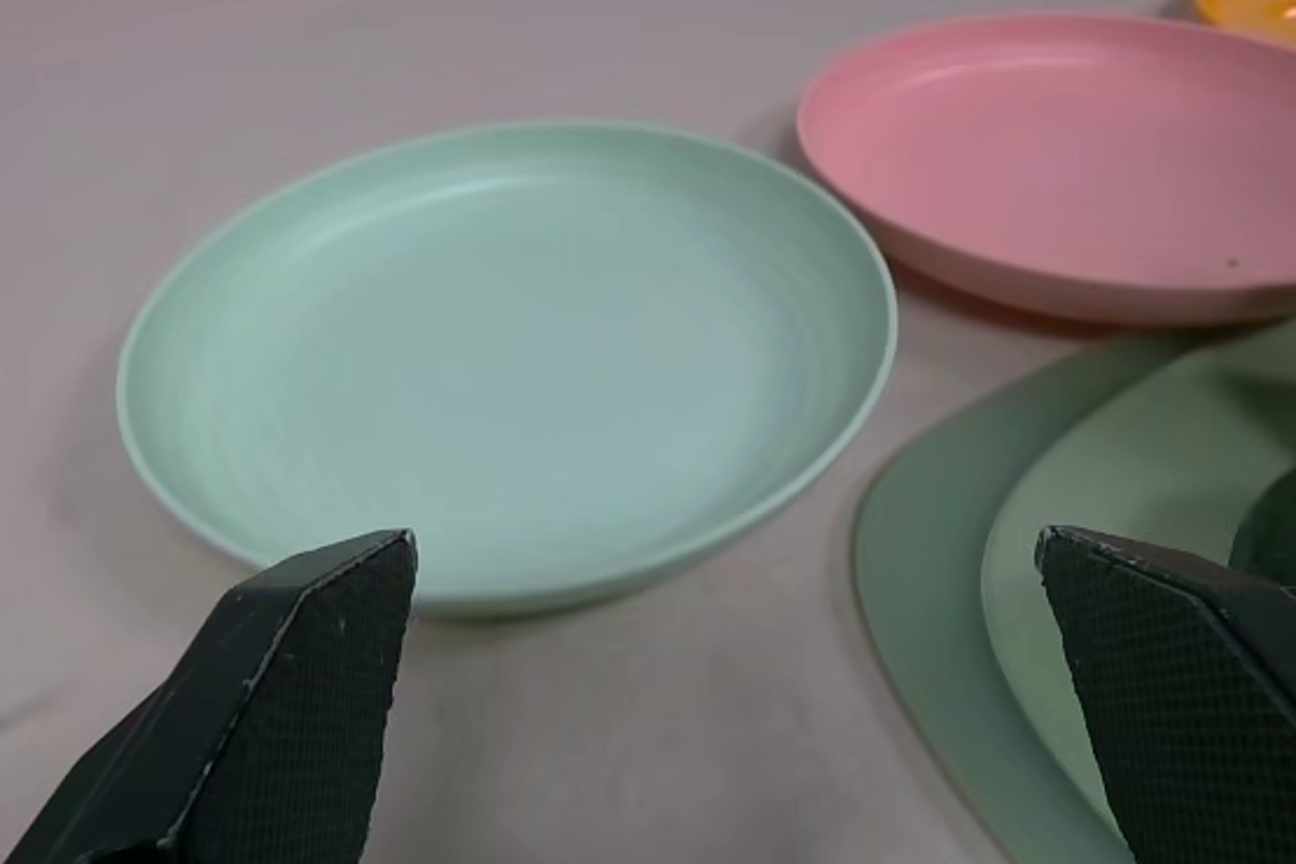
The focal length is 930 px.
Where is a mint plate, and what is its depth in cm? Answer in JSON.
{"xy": [510, 363], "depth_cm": 24.9}
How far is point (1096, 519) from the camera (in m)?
0.195
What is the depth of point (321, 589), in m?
0.080
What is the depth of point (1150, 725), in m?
0.081
